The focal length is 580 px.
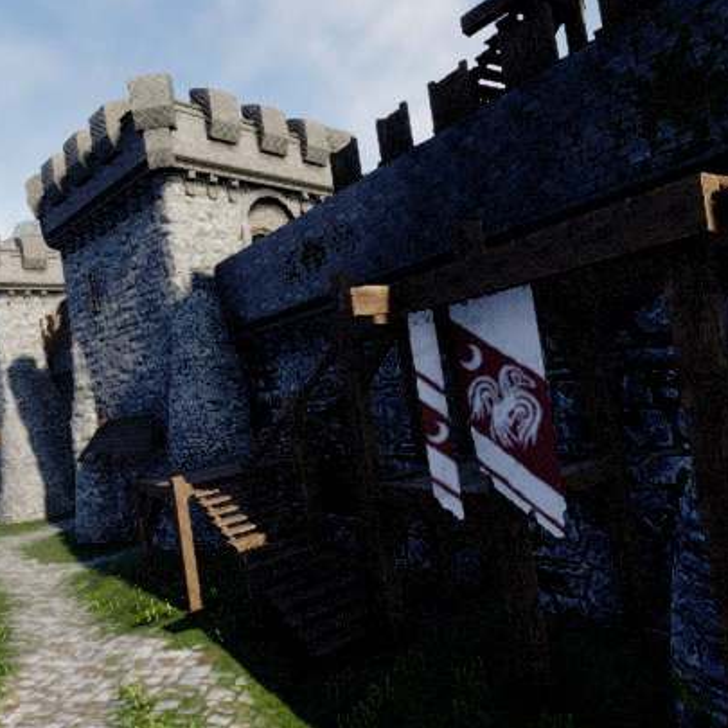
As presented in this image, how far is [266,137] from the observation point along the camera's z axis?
23104 millimetres

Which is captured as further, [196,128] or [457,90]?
[196,128]

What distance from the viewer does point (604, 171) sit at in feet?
33.5

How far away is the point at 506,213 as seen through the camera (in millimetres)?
11715

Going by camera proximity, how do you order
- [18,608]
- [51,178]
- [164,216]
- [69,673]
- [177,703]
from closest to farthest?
[177,703] → [69,673] → [18,608] → [164,216] → [51,178]

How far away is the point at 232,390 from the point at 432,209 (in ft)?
34.6

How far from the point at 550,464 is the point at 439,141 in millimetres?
8757

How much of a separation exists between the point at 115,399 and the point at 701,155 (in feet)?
72.1

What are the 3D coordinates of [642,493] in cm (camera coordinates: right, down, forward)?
(489, 230, 1078)

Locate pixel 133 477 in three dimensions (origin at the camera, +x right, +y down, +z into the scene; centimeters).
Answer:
(-651, 318, 1558)

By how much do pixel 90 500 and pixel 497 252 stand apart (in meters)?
24.2

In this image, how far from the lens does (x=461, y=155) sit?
1238cm

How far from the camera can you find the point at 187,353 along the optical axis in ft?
64.8

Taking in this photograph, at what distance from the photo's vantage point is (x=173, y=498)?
44.1ft

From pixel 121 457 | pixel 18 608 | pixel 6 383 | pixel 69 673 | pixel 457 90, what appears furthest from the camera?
pixel 6 383

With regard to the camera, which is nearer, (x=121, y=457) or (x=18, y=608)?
(x=18, y=608)

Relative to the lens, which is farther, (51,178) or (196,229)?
(51,178)

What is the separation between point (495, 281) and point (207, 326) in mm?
15794

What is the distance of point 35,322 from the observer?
34.4 m

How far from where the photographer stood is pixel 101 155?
21.3m

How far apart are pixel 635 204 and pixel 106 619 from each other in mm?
14904

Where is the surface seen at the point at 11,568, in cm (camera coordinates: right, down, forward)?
(-1403, 813, 2148)

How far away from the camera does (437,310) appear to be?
26.1 ft
